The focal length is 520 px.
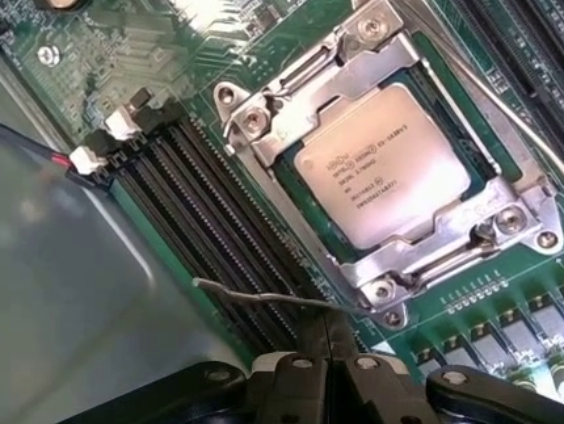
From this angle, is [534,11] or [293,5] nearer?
[534,11]

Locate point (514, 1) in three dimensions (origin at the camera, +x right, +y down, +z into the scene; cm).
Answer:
(6.2, -5.6, 13.4)

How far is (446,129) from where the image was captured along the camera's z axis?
5.96 inches

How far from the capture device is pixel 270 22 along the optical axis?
160 millimetres

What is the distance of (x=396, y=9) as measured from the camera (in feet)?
0.472

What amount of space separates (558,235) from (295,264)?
0.278 ft

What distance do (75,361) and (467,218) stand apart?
0.410 ft

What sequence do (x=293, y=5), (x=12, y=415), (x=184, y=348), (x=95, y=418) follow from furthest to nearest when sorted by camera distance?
(x=184, y=348) > (x=293, y=5) > (x=12, y=415) > (x=95, y=418)

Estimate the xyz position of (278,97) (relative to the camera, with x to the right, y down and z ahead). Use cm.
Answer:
(-0.1, -3.6, 16.2)

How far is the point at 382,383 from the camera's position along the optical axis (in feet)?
0.340

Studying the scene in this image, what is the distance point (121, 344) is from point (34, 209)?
0.053 m

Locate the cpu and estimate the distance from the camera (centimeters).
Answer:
[383, 166], 15.7 centimeters

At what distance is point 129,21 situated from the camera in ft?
0.569

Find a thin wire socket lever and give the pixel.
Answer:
[259,297]

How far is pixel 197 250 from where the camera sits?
193 mm

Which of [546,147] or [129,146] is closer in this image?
[546,147]

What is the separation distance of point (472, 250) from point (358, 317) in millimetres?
48

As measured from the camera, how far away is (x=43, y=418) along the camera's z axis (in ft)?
0.456

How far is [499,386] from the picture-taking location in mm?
102
